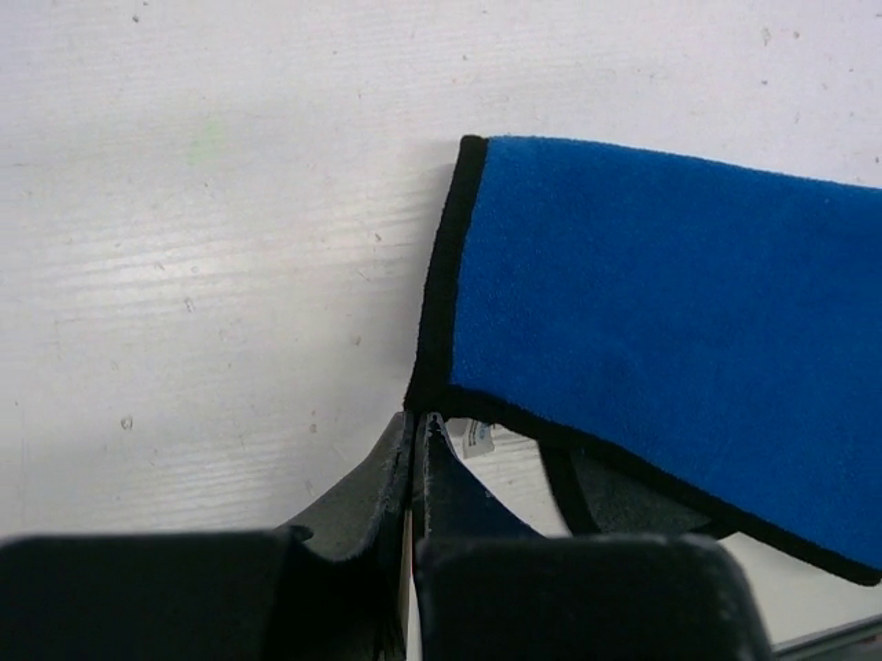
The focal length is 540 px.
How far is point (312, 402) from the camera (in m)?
0.200
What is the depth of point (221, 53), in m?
0.194
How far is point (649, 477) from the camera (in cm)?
20.3
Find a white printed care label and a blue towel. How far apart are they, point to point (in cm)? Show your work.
White printed care label: pixel (476, 439), depth ≈ 20.6 cm
Blue towel: pixel (663, 313), depth ≈ 19.6 cm
Difference in the image plane ≈ 8.4 cm
Depth difference = 20.6 - 19.6 = 1.0 cm
Total distance = sqrt(difference in the image plane^2 + depth difference^2) = sqrt(8.4^2 + 1.0^2) = 8.5 cm
